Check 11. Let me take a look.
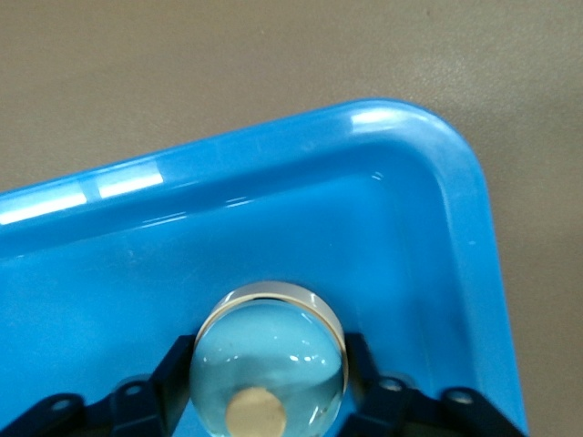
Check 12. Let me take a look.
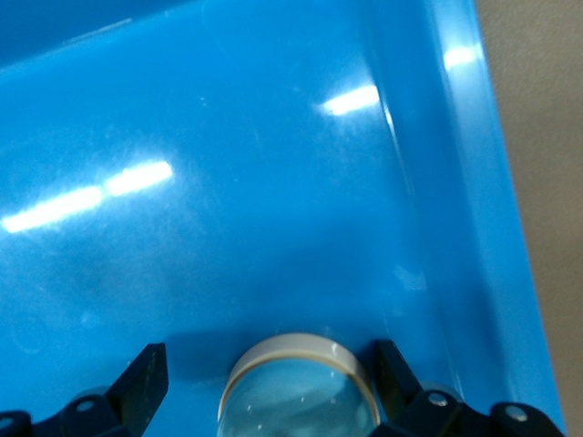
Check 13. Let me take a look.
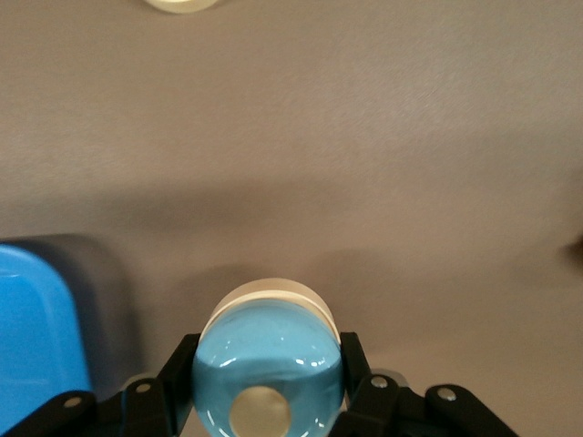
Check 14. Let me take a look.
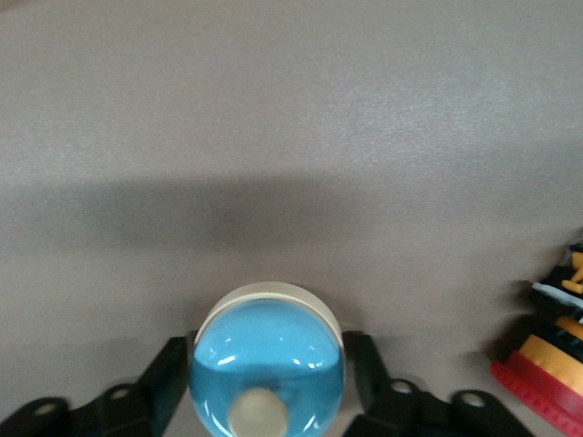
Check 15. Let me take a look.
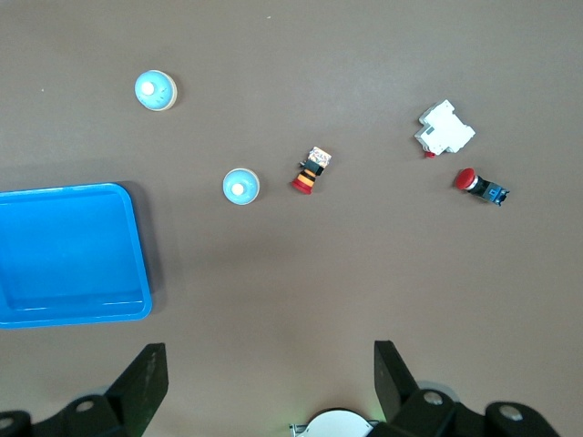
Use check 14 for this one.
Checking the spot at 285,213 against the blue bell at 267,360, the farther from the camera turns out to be the spot at 285,213.
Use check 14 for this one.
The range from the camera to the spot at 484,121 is 0.137 m.
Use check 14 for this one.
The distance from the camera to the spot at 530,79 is 0.135 m.
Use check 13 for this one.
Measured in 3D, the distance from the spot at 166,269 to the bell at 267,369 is 0.114 m.
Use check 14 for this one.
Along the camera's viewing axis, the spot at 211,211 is 0.145 m out.
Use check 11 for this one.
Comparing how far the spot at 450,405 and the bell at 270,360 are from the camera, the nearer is the spot at 450,405.
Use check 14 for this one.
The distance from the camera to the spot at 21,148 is 0.144 m.
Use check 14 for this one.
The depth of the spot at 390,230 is 0.144 m.
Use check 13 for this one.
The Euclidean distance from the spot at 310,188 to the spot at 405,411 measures 0.124 m.
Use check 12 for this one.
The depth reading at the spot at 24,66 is 0.139 m.
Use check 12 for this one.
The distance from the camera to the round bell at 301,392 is 0.121 m.
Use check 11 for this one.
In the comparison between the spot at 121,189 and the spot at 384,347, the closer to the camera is the spot at 121,189.
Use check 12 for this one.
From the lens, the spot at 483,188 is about 0.104 m away.
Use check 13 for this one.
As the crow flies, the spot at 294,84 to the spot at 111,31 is 0.101 m.
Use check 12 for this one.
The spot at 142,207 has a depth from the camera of 0.143 m.
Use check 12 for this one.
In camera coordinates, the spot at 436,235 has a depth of 0.125 m.
